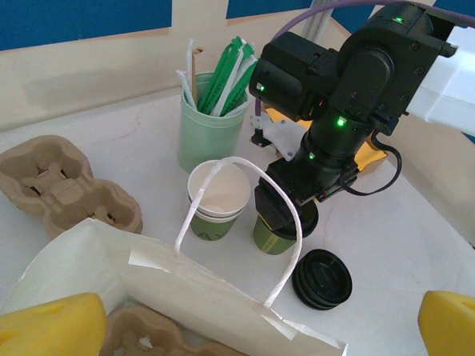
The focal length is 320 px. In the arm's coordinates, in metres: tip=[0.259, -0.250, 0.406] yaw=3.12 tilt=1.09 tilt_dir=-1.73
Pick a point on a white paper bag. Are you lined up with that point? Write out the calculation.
White paper bag: at (217, 296)
Where the gripper would land if it went straight down: below the image
Error right in the image ≈ 0.009 m
Error up in the image ≈ 0.059 m
Image right, in the arm's axes = (cos(yaw), sin(yaw)) = (cos(3.12), sin(3.12)) = (-1.000, 0.022)
Image up, in the arm's axes = (-sin(yaw), cos(yaw)) = (-0.022, -1.000)
Move = error right · image right + error up · image up = 0.009 · (-1.000, 0.022) + 0.059 · (-0.022, -1.000) = (-0.010, -0.059) m
Goal = tip + move = (0.259, -0.250) + (-0.010, -0.059) = (0.249, -0.309) m
Distance to move = √((-0.010)² + (-0.059)²) = 0.060 m
Lined up (within 0.02 m)? 0.060 ≥ 0.02, so no
